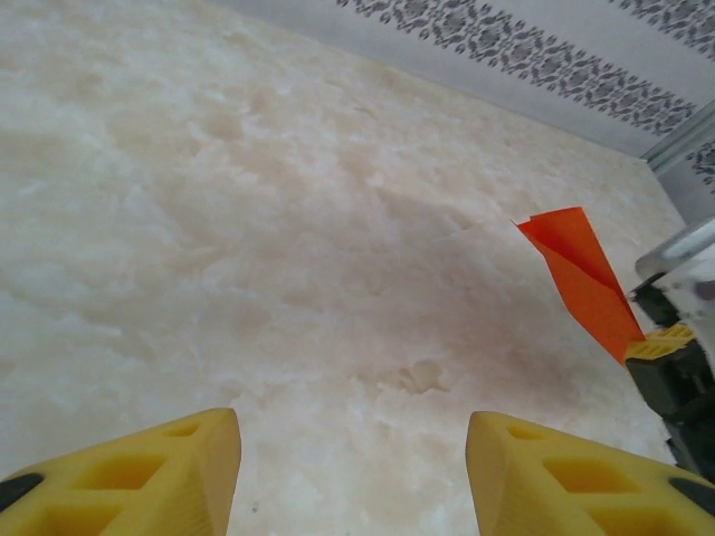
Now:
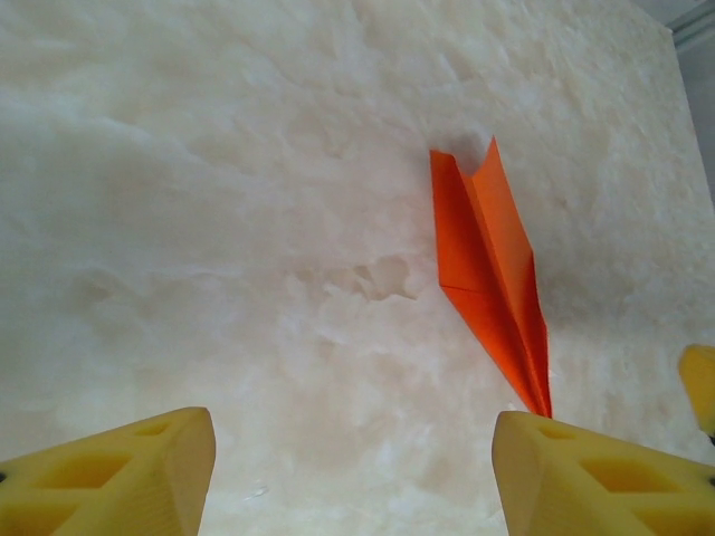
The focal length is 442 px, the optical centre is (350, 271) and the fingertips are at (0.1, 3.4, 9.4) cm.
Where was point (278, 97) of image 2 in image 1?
[334, 260]
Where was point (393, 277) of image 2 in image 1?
[429, 376]
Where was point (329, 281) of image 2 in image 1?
[380, 381]
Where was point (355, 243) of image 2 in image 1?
[397, 353]
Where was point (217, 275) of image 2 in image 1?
[304, 379]
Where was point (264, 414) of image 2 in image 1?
[343, 479]
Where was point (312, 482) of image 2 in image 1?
[383, 534]
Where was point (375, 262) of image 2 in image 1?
[414, 365]
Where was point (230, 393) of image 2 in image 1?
[319, 462]
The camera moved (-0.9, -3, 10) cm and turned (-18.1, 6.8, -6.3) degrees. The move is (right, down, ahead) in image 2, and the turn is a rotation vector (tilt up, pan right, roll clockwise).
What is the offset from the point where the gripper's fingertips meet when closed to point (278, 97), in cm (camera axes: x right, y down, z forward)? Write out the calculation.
Match in image 1: (334, 260)
Lens distortion: small, but the point shifts too little to triangulate reliably
Estimated depth: about 24.2 cm
Right of the camera = (x - centre x) * depth / focal length = (278 - 350) * 24.2 / 442 = -3.9 cm
Down from the camera = (y - centre y) * depth / focal length = (97 - 271) * 24.2 / 442 = -9.5 cm
Offset = (right, down, depth) - fingertips = (-3.9, -9.5, 24.2) - (0.1, 3.4, 9.4) = (-4.0, -12.9, 14.8) cm
Between the fingers? no
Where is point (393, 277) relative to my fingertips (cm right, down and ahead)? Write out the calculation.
Match in image 1: (429, 376)
Lens distortion: small
Without the rotation = (429, 376) rotated by (18.1, -6.8, 6.3) degrees = (370, 239)
Shift in y = 239 - 277 = -38 px
Pixels from centre = 239 - 271 = -32 px
Depth = (focal length * move down - pixels from centre * move ahead) / shift = (442 * (-3) - (-32) * 10) / (-38) = (-1326 - (-320)) / (-38) = -1006 / (-38) = 26.5 cm
Right of the camera = (x - centre x) * depth / focal length = (393 - 350) * 26.5 / 442 = 2.6 cm
Down from the camera = (y - centre y) * depth / focal length = (277 - 271) * 26.5 / 442 = 0.4 cm
Offset = (right, down, depth) - fingertips = (2.6, 0.4, 26.5) - (0.1, 3.4, 9.4) = (2.5, -3.0, 17.1) cm
Between the fingers? no
